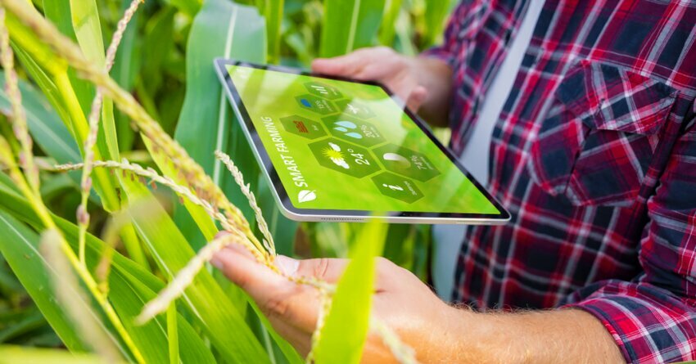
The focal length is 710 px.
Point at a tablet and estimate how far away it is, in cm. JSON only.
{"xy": [348, 150], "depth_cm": 53.7}
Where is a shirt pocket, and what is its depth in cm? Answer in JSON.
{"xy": [600, 134], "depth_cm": 61.7}
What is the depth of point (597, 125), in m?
0.613
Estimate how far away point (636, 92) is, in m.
0.592
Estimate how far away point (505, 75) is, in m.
0.723
